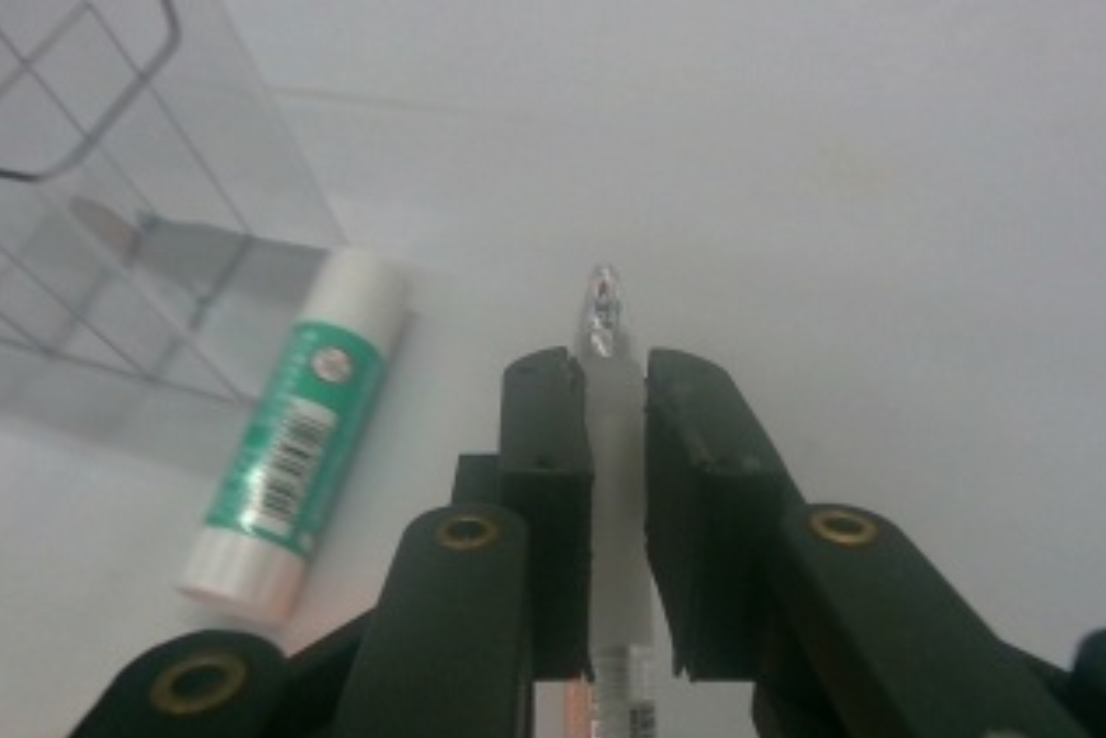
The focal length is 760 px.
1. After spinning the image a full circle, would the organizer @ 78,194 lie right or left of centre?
Left
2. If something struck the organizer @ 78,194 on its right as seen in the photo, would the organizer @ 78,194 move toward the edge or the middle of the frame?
The edge
